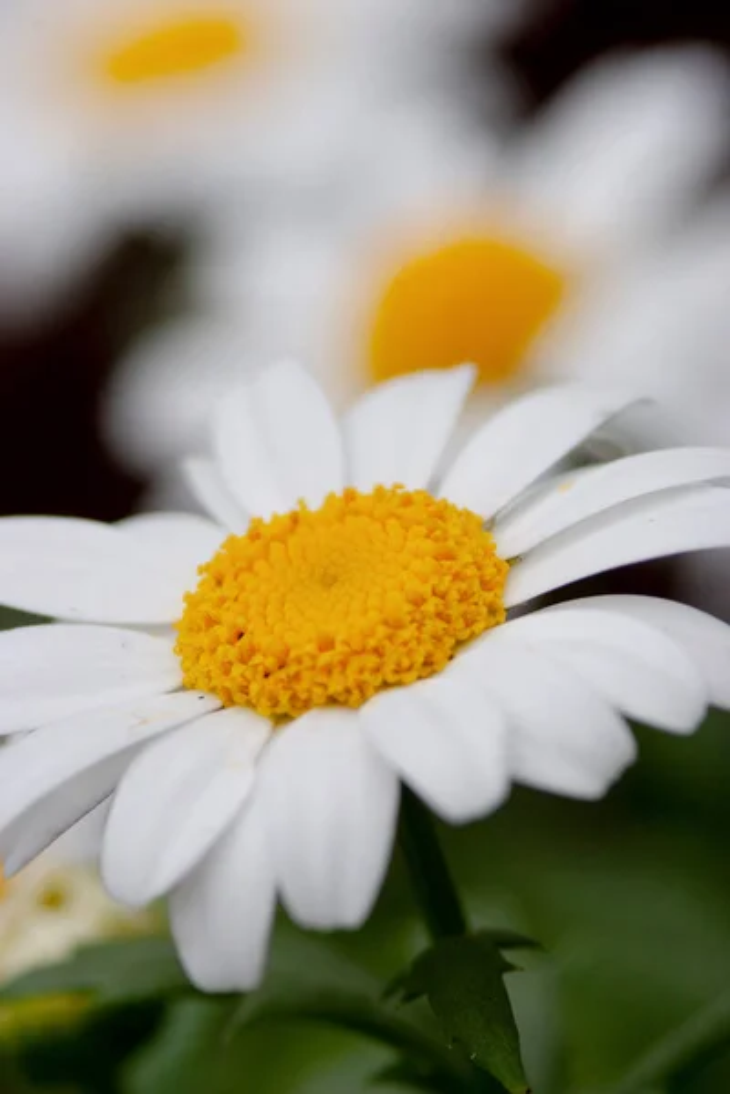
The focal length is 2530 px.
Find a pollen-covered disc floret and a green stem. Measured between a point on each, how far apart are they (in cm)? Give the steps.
Pollen-covered disc floret: pixel (340, 600), depth: about 12.6 cm
Green stem: pixel (429, 870), depth: about 12.4 cm
Offset across the image: about 1.4 cm
Depth offset = 12.6 - 12.4 = 0.2 cm
Straight-line distance = sqrt(offset across the image^2 + depth offset^2) = sqrt(1.4^2 + 0.2^2) = 1.4 cm
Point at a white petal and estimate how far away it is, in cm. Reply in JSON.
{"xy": [329, 817], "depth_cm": 10.9}
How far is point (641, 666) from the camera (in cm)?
11.2
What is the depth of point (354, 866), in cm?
10.8
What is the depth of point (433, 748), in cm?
11.0
